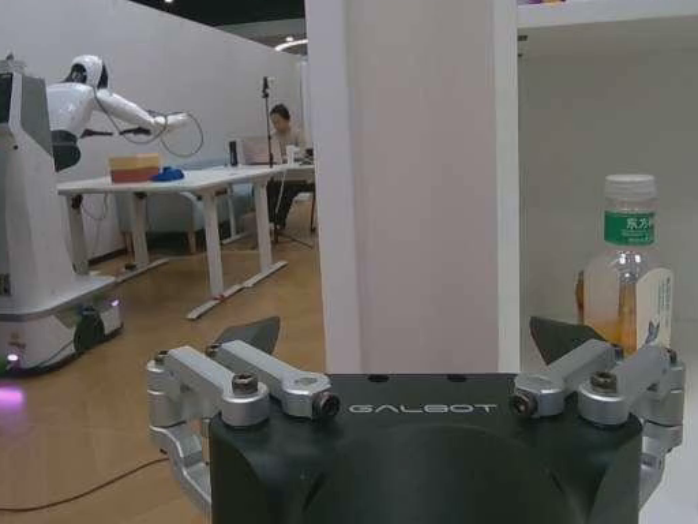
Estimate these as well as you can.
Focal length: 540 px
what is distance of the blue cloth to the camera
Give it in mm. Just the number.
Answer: 3231
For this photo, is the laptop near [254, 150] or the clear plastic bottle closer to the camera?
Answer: clear plastic bottle
